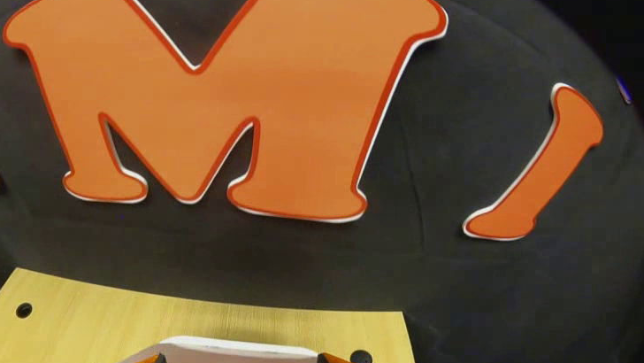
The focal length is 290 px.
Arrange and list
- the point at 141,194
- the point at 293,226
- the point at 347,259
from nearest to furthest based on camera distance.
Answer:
the point at 141,194 < the point at 293,226 < the point at 347,259

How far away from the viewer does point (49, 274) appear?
0.410 metres

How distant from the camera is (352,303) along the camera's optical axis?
0.518 meters

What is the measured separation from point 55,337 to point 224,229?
499mm

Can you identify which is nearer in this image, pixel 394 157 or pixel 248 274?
pixel 394 157

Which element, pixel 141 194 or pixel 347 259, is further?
pixel 347 259

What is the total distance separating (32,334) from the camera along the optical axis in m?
0.268

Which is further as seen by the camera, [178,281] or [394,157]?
[178,281]

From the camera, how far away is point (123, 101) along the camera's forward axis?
181 mm

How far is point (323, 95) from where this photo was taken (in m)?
0.209

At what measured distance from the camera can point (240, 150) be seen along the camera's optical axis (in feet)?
0.765

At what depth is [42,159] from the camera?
197 mm

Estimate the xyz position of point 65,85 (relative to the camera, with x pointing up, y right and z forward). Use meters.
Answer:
(0.111, -0.196, 0.154)

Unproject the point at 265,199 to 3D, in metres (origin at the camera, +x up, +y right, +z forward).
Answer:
(-0.020, -0.055, 0.274)

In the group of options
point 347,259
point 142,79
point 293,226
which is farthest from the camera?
point 347,259

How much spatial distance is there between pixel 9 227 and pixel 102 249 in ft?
0.699

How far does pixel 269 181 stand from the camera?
0.260 m

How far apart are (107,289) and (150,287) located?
136 millimetres

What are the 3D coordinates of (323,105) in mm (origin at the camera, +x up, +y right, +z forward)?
(66, 4, 215)

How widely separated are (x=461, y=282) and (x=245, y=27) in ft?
1.718

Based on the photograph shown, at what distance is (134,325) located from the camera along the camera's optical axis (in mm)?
400

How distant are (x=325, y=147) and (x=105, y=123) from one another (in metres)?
0.191

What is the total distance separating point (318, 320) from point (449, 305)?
11.46 inches
